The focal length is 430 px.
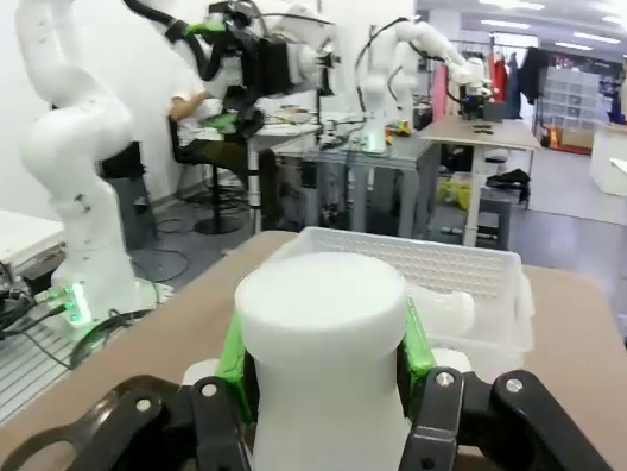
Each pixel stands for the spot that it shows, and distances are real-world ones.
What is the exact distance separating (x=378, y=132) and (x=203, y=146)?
1270 mm

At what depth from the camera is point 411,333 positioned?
125 millimetres

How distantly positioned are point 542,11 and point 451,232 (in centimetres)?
417.7

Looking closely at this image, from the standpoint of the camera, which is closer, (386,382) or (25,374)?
(386,382)

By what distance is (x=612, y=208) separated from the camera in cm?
374.2

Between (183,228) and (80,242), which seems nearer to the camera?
(80,242)

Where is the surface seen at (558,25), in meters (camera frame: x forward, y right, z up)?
(4.988, 3.540, 3.022)

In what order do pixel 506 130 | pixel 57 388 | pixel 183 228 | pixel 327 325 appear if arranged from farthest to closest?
pixel 183 228, pixel 506 130, pixel 57 388, pixel 327 325

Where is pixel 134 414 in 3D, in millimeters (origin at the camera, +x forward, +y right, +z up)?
(94, -44, -44)

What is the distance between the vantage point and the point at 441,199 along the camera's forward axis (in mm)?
3828

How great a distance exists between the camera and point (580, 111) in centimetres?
520.3

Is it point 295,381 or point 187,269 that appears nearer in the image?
point 295,381

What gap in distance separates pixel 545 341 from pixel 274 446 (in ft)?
1.41

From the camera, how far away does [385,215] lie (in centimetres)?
282.5

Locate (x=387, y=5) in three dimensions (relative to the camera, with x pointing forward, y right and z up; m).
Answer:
(3.694, 0.708, 2.207)

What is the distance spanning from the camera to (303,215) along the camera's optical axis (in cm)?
315.2

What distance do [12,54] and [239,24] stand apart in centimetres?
254.3

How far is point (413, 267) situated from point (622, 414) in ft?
1.02

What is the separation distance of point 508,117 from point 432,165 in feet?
4.82

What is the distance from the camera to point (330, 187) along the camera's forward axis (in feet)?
8.27

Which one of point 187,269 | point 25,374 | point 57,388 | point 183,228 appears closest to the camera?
point 57,388

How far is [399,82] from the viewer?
7.746 feet

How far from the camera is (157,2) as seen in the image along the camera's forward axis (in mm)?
570
